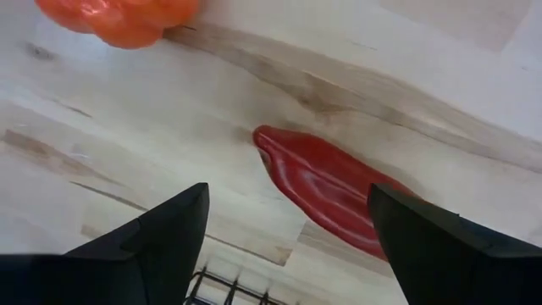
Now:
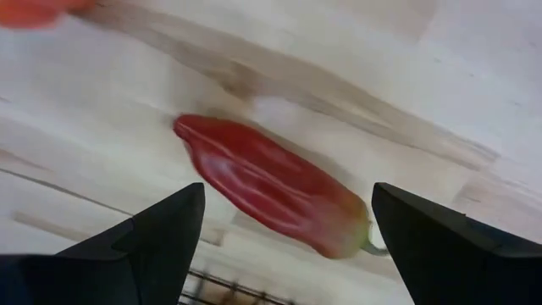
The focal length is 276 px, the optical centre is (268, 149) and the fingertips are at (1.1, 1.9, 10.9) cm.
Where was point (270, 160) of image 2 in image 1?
[352, 173]
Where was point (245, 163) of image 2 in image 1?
[325, 176]
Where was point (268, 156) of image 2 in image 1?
[349, 169]
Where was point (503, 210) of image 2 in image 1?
out of view
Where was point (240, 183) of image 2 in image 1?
[320, 196]
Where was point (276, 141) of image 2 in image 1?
[352, 154]
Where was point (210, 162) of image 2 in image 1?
[289, 174]
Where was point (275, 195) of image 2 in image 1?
[357, 208]
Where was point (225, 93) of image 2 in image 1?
[299, 106]
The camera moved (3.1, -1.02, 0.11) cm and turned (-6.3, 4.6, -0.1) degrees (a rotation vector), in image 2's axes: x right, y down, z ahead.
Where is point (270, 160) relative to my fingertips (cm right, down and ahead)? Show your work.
In image 1: (352, 173)
Lens distortion: small
With the camera's turn undone = (352, 173) rotated by (6.3, -4.6, 0.1) degrees = (328, 143)
Shift in x = 328 - 270 = 58 px
Pixels from centre = 328 - 268 = 60 px
Depth = (focal length · move right - pixels from centre · move ahead) / shift = (276 · 3.1 - 60 · 0.11) / 58 = (855.6 - 6.6) / 58 = 849 / 58 = 14.6 cm
Right of the camera = (x - centre x) · depth / focal length = (270 - 268) · 14.6 / 276 = 0.1 cm
Down from the camera = (y - centre y) · depth / focal length = (160 - 149) · 14.6 / 276 = 0.6 cm
From the fingertips = (right, down, depth) - fingertips = (0.1, 0.6, 14.6) - (1.1, 1.9, 10.9) = (-1.0, -1.3, 3.7) cm
Between the fingers? no
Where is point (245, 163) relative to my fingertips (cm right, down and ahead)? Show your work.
In image 1: (325, 176)
Lens distortion: small
With the camera's turn undone = (325, 176) rotated by (6.3, -4.6, 0.1) degrees = (302, 145)
Shift in x = 302 - 245 = 57 px
Pixels from centre = 302 - 268 = 34 px
Depth = (focal length · move right - pixels from centre · move ahead) / shift = (276 · 3.1 - 34 · 0.11) / 57 = (855.6 - 3.74) / 57 = 851.86 / 57 = 14.9 cm
Right of the camera = (x - centre x) · depth / focal length = (245 - 268) · 14.9 / 276 = -1.2 cm
Down from the camera = (y - centre y) · depth / focal length = (163 - 149) · 14.9 / 276 = 0.8 cm
From the fingertips = (right, down, depth) - fingertips = (-1.2, 0.8, 14.9) - (1.1, 1.9, 10.9) = (-2.3, -1.1, 4.0) cm
Between the fingers? no
